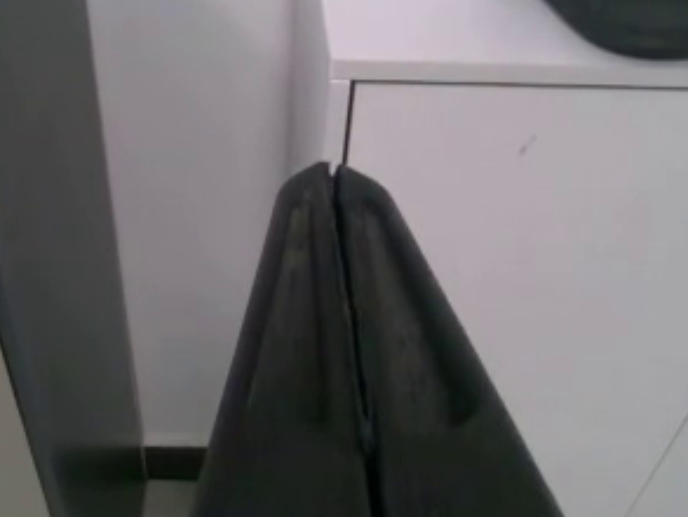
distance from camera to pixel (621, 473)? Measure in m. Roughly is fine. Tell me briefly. The estimated depth of pixel (621, 473) from the camera is 0.46 meters.
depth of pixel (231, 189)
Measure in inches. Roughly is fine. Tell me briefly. The camera sees pixel (231, 189) at a depth of 23 inches.
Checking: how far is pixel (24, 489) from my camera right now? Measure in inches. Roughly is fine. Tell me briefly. The estimated depth of pixel (24, 489) from the camera is 17 inches.
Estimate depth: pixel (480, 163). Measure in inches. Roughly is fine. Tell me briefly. The depth of pixel (480, 163) is 11 inches.
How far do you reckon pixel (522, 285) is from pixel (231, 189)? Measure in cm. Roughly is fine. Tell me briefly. Pixel (522, 285) and pixel (231, 189) are 31 centimeters apart.
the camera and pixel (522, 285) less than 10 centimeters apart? no
